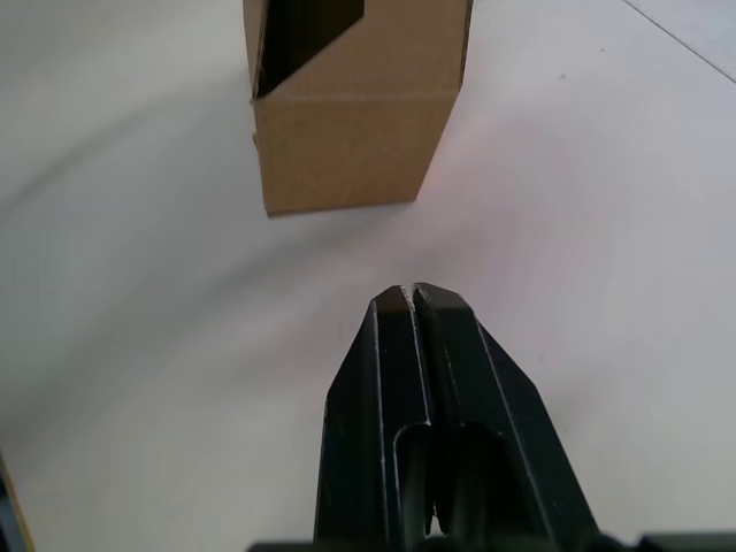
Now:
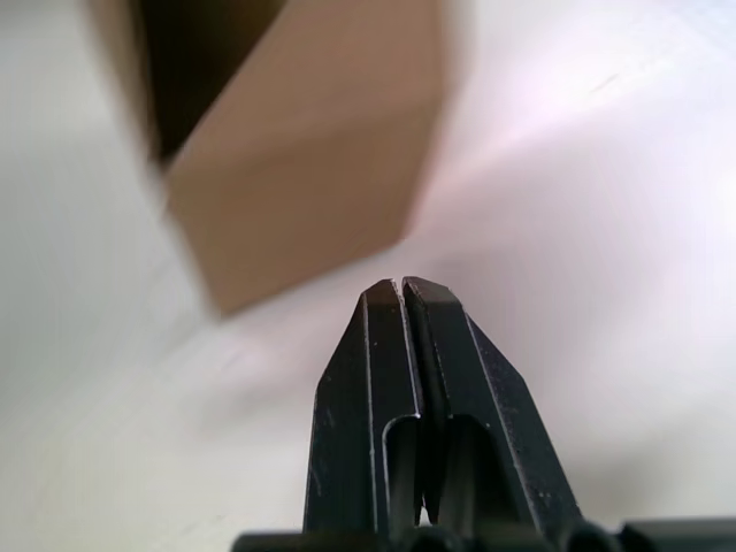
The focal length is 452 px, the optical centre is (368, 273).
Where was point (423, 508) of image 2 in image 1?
on the gripper
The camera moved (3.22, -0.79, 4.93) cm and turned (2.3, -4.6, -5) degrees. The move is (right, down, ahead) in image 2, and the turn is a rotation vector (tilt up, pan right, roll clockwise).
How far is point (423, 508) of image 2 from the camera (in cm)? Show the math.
Same point in image 1: it moves with the camera, so can't triangulate
Depth by eye ≈ 6.7 cm
